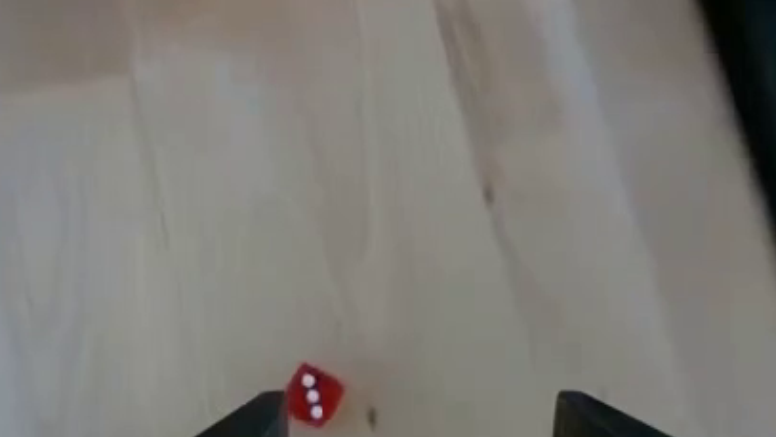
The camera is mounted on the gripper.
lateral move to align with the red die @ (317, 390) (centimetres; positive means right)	-2
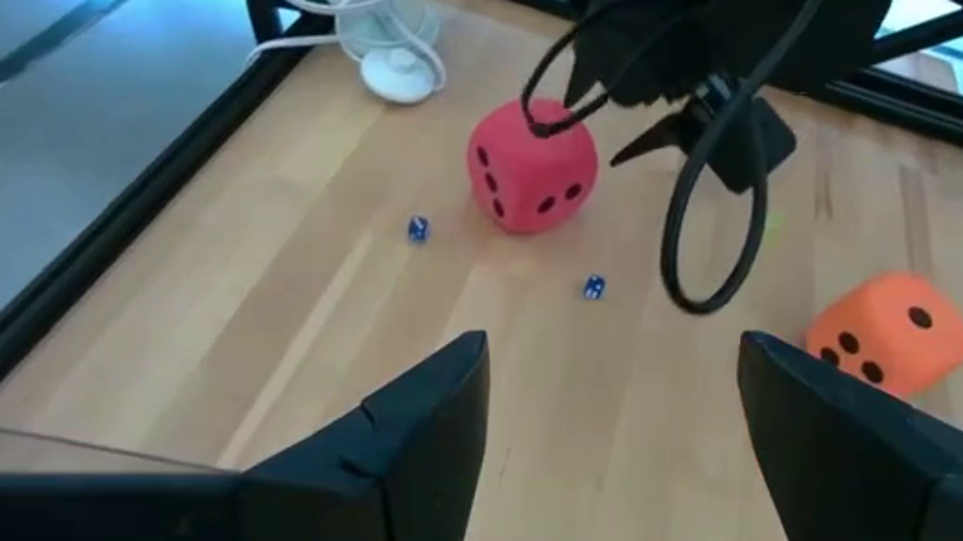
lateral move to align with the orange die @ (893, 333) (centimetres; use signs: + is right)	+23
